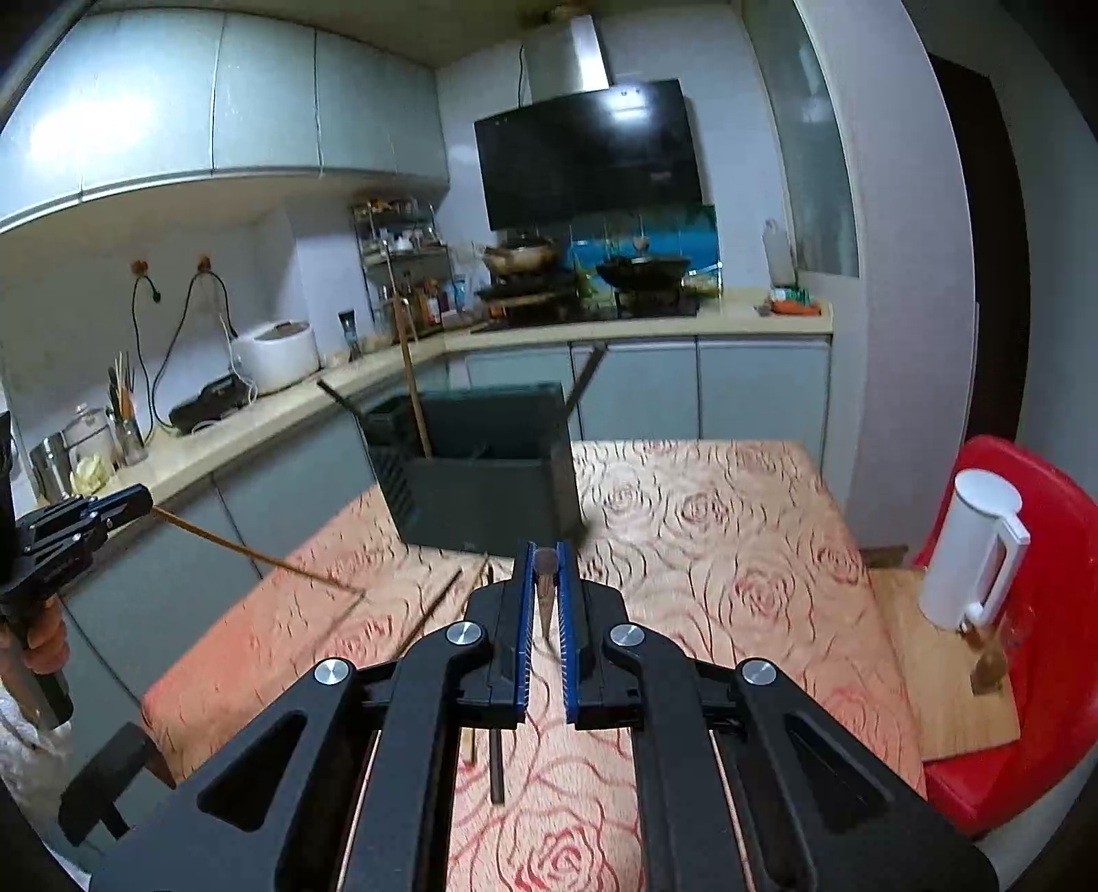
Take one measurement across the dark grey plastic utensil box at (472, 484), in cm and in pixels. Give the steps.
Real size ≈ 17.0 cm
Endpoints: (458, 390), (482, 552)
Apparent size = √((482 - 458)² + (552 - 390)²) = 164 px
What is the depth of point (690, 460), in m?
0.563
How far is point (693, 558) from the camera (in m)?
0.380
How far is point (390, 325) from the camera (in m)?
1.538
